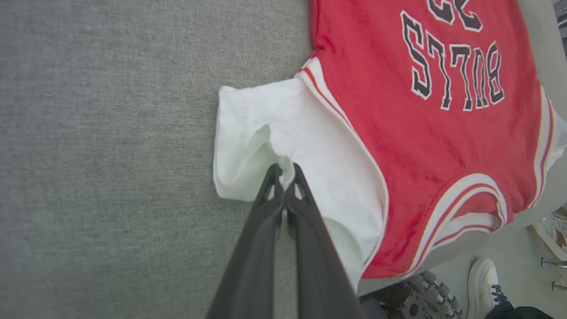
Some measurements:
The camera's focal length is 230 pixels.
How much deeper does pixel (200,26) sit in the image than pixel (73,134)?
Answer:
2.1 centimeters.
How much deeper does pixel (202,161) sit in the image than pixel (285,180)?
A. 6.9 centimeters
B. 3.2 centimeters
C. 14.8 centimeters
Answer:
B.
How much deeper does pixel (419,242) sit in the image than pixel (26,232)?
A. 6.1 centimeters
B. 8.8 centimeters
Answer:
B.
